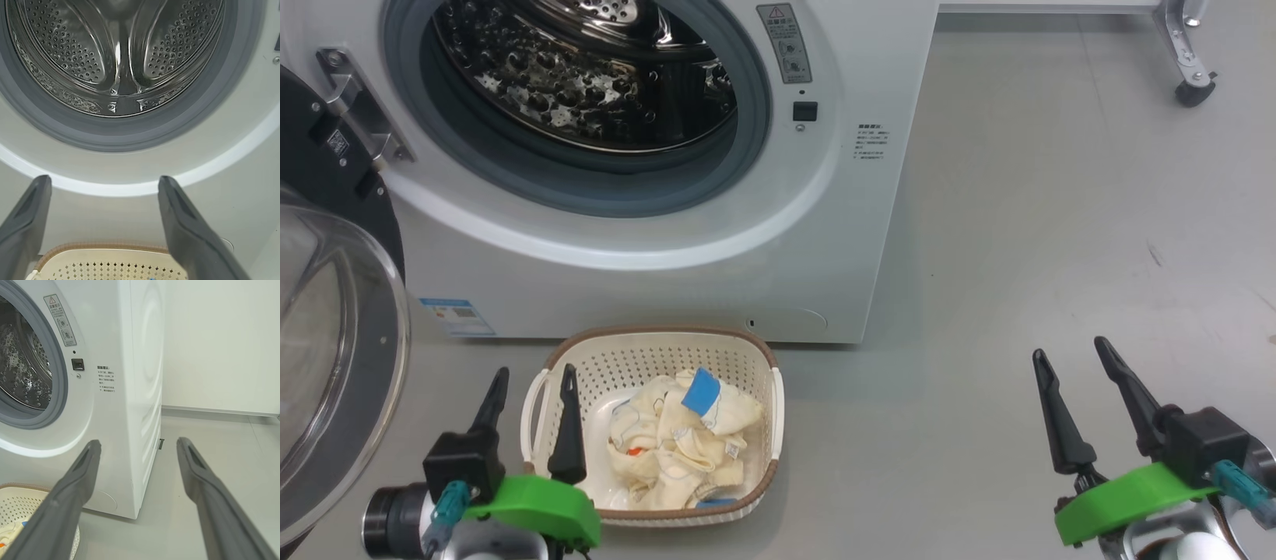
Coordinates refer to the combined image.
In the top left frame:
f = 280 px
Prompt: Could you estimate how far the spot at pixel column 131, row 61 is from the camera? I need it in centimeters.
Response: 67.4 cm

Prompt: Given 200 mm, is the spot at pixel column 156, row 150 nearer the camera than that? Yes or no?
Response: no

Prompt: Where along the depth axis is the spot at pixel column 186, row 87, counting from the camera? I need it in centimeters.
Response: 39.2 cm

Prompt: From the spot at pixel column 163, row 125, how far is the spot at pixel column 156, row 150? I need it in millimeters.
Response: 47 mm

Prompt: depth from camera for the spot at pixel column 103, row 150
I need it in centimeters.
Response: 42.0 cm

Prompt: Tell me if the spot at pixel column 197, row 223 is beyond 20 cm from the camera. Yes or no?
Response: no

